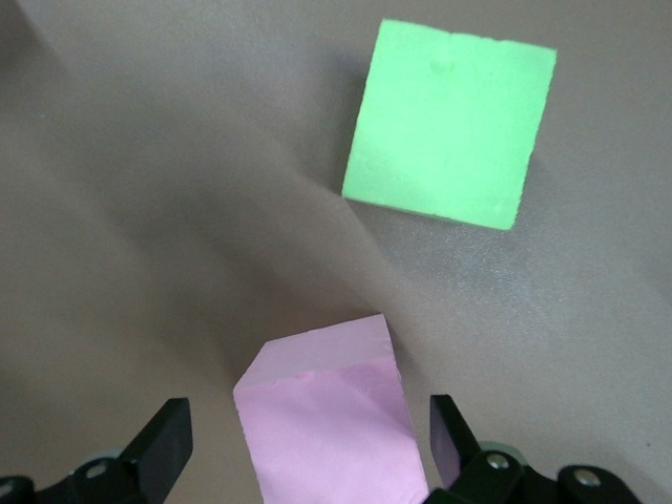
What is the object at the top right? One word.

Block

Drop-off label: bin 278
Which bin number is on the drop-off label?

Bin 278

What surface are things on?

A plain greyish surface

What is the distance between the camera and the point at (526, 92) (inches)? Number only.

5.2

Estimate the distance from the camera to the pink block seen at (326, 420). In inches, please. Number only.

5.6

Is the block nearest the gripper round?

No, it has flat faces and straight edges.

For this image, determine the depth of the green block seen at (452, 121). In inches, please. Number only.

5.3

